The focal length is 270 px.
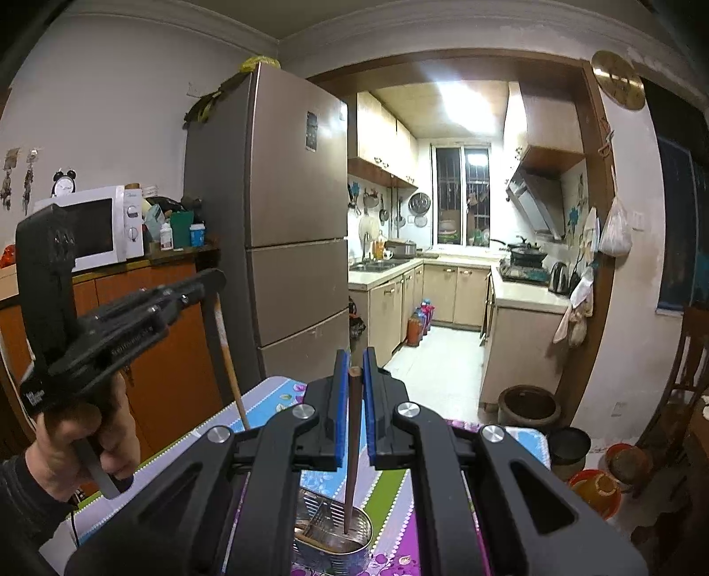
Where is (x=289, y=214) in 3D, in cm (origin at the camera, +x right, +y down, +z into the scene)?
(-24.1, -28.7, 94.2)

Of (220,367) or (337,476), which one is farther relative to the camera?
(220,367)

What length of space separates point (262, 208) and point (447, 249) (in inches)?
115.29

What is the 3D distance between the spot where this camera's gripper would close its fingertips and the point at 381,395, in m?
0.04

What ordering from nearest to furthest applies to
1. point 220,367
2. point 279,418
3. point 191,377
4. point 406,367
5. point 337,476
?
point 279,418
point 337,476
point 191,377
point 220,367
point 406,367

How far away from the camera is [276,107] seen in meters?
0.78

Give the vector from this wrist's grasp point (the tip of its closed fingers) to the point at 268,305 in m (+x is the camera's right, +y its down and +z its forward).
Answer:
(-0.307, 0.005, 0.789)

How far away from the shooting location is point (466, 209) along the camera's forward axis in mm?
3175

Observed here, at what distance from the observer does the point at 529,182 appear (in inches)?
63.17

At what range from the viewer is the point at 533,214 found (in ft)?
6.39

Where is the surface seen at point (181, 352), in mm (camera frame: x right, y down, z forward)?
(-660, 224, 864)

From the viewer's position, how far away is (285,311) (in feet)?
3.25

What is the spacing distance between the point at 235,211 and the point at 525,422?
159.6cm

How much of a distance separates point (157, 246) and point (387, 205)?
289.3 centimetres

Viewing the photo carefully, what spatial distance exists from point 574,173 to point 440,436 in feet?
6.57

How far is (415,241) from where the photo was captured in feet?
11.14

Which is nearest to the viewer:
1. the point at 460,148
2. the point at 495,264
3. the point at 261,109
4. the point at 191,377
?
the point at 261,109

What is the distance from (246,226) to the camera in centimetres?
82.9

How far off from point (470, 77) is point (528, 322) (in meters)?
1.45

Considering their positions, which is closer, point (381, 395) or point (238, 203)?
point (381, 395)

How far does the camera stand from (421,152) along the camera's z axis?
3.11 metres

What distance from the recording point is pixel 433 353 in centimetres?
249.1

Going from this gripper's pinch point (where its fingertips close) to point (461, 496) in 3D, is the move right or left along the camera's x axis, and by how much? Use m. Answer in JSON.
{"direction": "right", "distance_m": 0.023}

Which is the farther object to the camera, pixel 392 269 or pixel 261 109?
pixel 392 269

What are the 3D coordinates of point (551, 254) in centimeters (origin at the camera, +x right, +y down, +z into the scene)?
(158.8, -31.4, 178.4)

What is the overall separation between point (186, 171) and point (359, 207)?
1828 mm

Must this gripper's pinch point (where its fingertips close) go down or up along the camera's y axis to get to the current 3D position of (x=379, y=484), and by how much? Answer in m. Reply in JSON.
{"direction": "down", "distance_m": 0.316}
